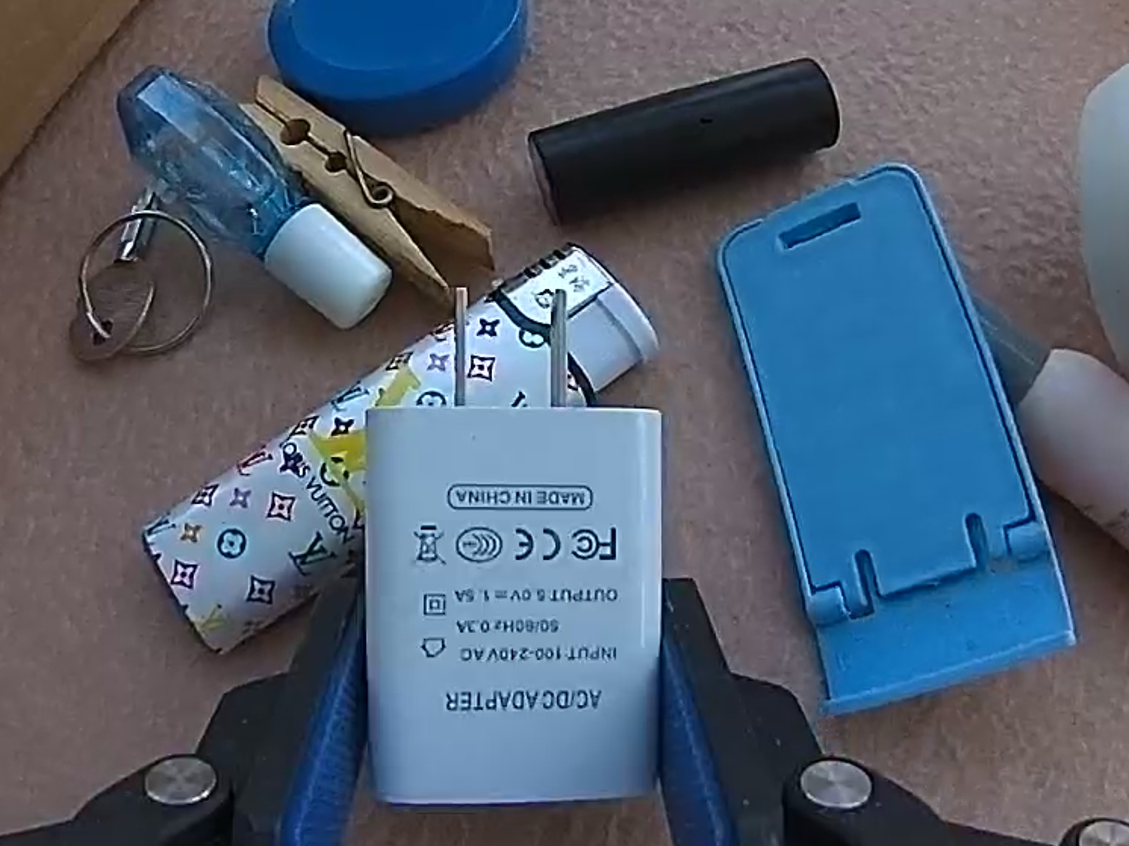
Cutting a strip off one side of this photo to lose the blue lid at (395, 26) but keep the black cylinder at (740, 121), which side should I cut, right or left? Format: JSON
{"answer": "left"}
Say someone nudges the black cylinder at (740, 121) straight toward the middle of the picture. Would it slide left or right? Format: JSON
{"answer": "left"}
If the photo were mistakenly rotated 180 degrees and then flipped top-to-bottom, which side of centre would the blue lid be on, right or left? Format: JSON
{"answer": "right"}
